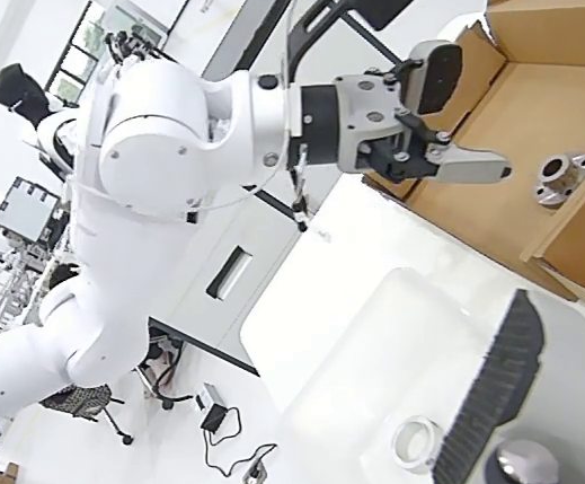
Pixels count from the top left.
Comparing how far the spot at x=207, y=463 and the spot at x=490, y=100 are from the camera, the nearer is the spot at x=490, y=100.
Out of the spot at x=379, y=413 and the spot at x=274, y=332, the one further from the camera is the spot at x=274, y=332.
The spot at x=260, y=343 is at a depth of 79.7 centimetres.
The depth of the spot at x=266, y=93 is 38.5 centimetres.
The z-distance from the camera to the spot at x=283, y=106 is 38.2 centimetres.
